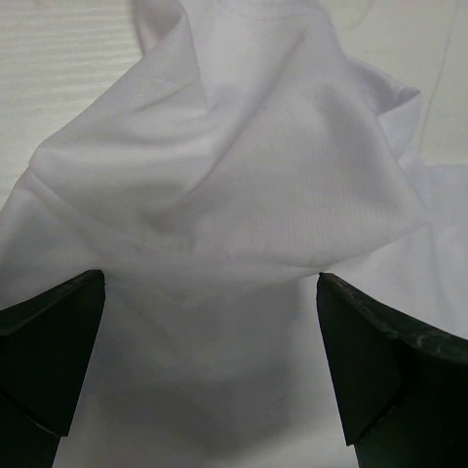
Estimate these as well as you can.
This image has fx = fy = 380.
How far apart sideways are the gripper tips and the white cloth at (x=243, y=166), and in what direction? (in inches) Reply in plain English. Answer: Best guess: 0.5 inches to the right.
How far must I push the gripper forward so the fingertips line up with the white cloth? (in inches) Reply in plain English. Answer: Roughly 1.5 inches.
